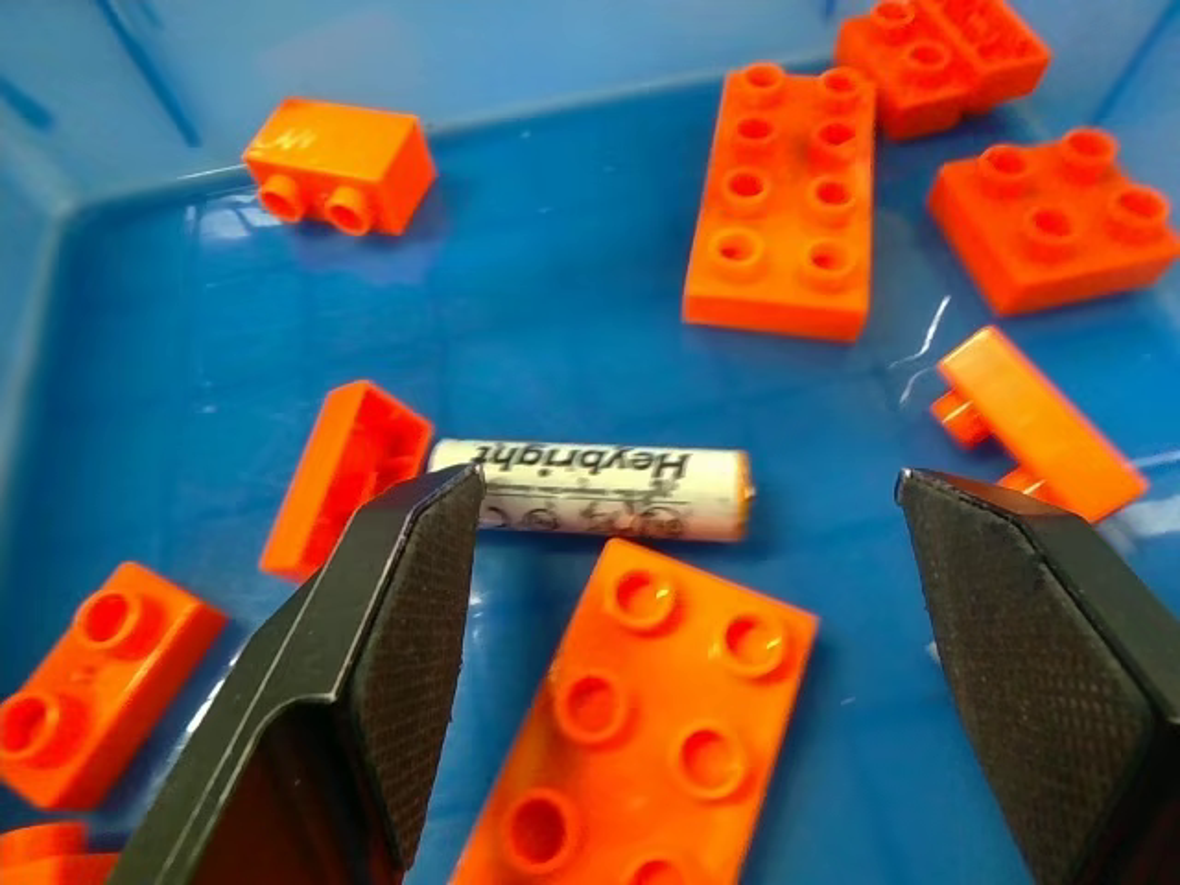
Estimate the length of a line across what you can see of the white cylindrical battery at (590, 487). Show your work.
Physical size ~ 1.4 cm
Endpoints: (588, 532), (592, 444)
Size in the image = sqrt((592 - 588)**2 + (532 - 444)**2) = 88 px
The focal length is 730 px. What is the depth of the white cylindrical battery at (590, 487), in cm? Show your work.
Distance = focal length * physical size / size in the image = 730 * 1.4 / 88 = 11.6 cm
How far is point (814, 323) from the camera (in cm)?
13.0
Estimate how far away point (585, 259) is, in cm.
14.8
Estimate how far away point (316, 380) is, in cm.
13.9
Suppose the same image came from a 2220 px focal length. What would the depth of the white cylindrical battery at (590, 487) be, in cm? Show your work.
Distance = focal length * physical size / size in the image = 2220 * 1.4 / 88 = 35.3 cm
